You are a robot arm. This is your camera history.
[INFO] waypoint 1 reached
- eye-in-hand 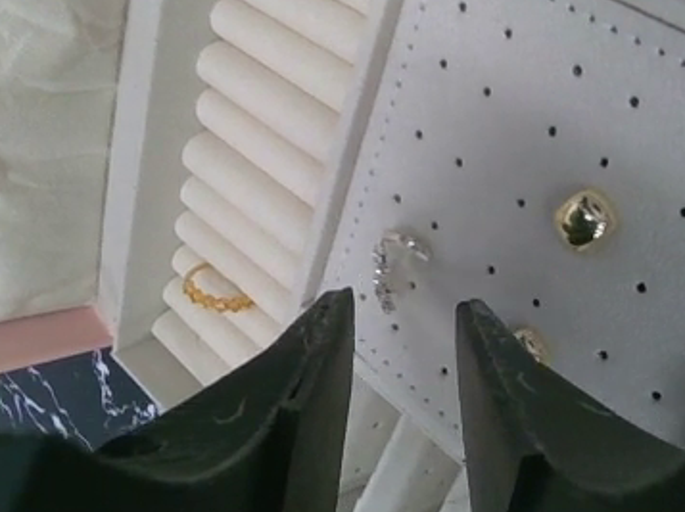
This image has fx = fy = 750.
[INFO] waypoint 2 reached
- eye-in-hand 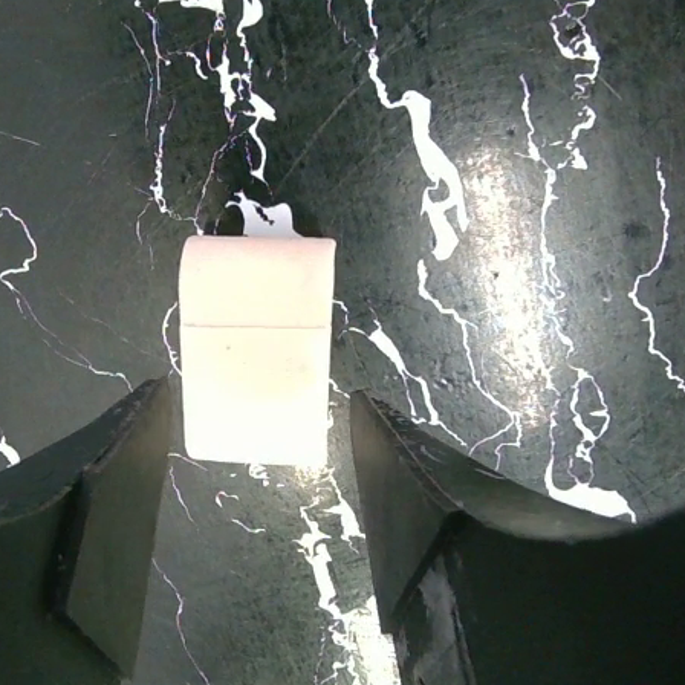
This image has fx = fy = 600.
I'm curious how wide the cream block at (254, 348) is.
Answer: approx. 43 mm
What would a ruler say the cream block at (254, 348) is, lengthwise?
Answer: approx. 69 mm
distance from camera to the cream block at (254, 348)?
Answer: approx. 169 mm
